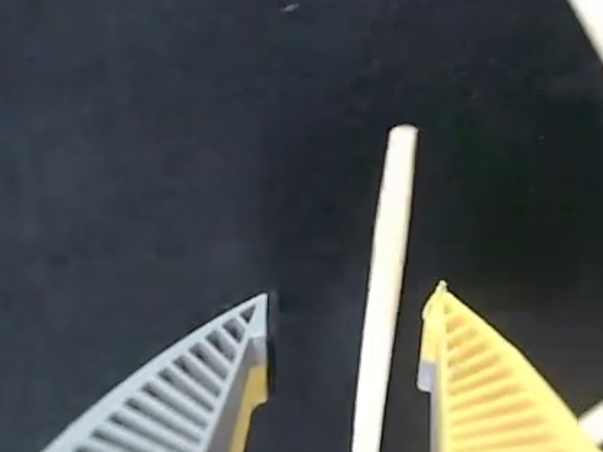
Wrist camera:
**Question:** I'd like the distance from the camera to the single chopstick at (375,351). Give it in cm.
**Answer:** 13.6

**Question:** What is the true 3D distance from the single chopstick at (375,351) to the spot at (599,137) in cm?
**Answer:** 5.9

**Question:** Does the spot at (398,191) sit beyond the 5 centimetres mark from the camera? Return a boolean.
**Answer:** true

